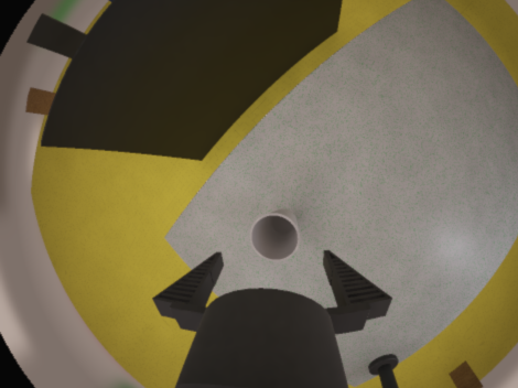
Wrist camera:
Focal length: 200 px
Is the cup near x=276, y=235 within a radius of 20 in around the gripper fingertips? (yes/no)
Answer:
yes
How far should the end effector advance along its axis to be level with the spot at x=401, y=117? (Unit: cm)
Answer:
Around 19.7 cm to go.
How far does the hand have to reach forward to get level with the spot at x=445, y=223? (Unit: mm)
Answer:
Around 148 mm forward.
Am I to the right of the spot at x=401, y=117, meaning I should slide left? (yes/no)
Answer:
no
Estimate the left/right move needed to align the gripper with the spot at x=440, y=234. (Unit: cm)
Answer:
34.9 cm to the right, approximately.
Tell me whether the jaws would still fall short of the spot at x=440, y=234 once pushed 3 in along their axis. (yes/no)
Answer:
yes
